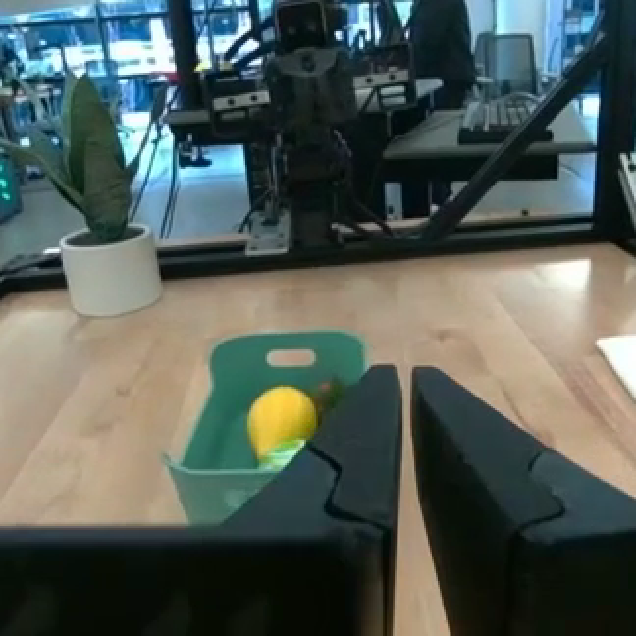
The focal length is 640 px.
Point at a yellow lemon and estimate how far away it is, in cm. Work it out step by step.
Position in the image: (281, 411)
Edge pixels: (250, 433), (311, 402)
Apparent span = sqrt((311 - 250)**2 + (433 - 402)**2) = 68 px
Physical span ~ 4.1 cm
Distance = focal length * physical span / apparent span = 640 * 4.1 / 68 = 38.6 cm
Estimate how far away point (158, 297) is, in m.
0.679
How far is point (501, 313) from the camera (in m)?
0.589
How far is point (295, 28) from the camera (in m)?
0.563
